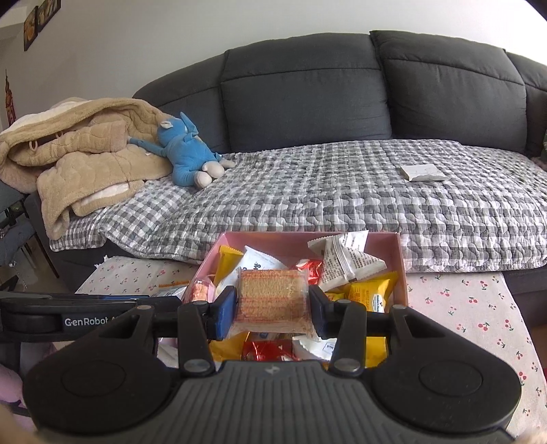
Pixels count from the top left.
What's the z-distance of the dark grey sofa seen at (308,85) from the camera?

about 72.4 cm

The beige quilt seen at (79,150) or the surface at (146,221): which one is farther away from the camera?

the beige quilt seen at (79,150)

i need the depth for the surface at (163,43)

about 94.2 cm

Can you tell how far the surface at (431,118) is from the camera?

about 61.9 cm

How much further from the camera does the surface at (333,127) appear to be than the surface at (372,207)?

about 37.1 cm

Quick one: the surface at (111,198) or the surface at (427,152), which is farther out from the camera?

the surface at (111,198)

